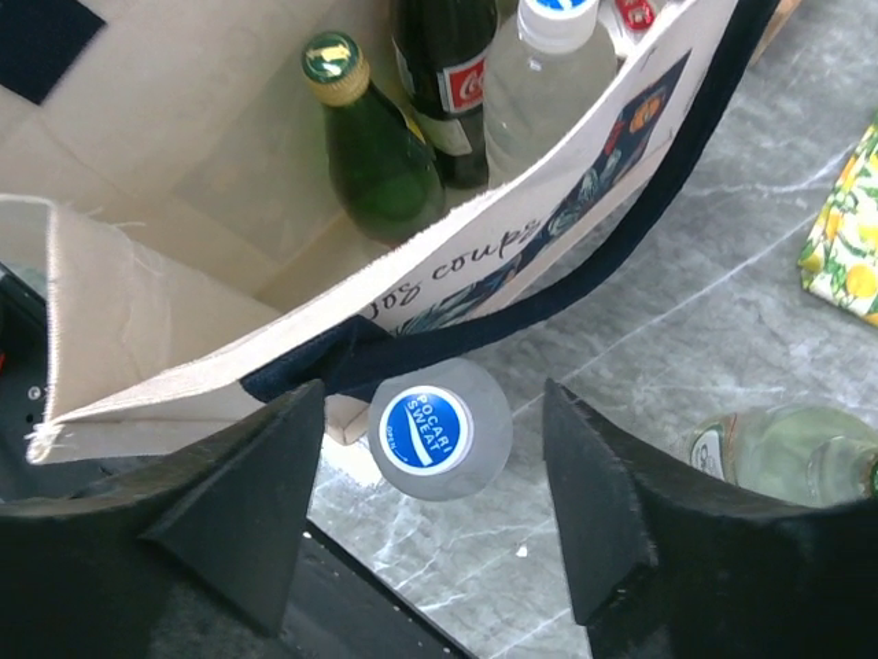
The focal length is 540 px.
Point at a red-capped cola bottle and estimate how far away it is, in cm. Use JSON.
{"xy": [443, 37], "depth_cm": 25.3}
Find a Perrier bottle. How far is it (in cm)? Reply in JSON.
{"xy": [382, 168], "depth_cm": 29.3}
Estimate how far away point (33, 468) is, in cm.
40.0
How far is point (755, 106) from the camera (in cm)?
39.8
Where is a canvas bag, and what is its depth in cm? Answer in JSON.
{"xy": [214, 282], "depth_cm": 25.2}
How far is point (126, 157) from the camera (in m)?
0.234
